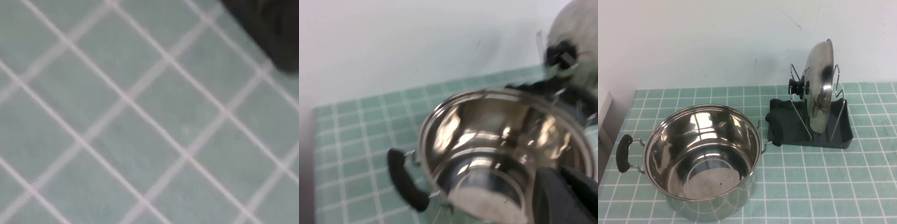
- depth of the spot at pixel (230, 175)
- ~39.0 centimeters
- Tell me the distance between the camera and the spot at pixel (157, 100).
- ~39.4 centimeters
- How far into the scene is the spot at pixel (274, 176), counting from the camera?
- ~39.8 centimeters
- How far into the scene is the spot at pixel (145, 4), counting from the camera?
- ~41.5 centimeters
